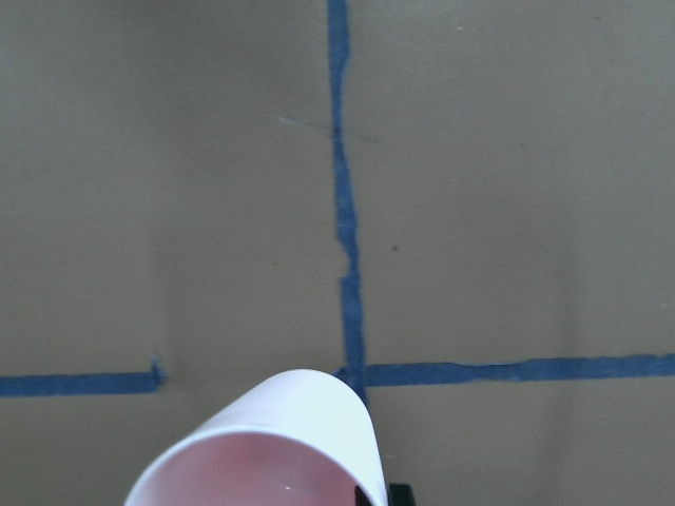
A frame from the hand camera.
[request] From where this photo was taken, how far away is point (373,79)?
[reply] 8.9in
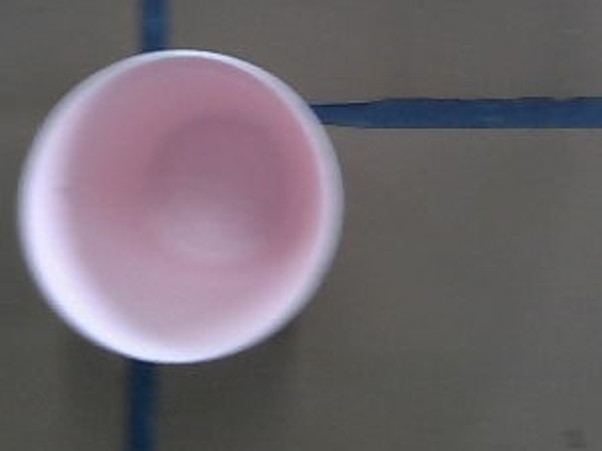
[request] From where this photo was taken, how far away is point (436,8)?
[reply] 11.8in
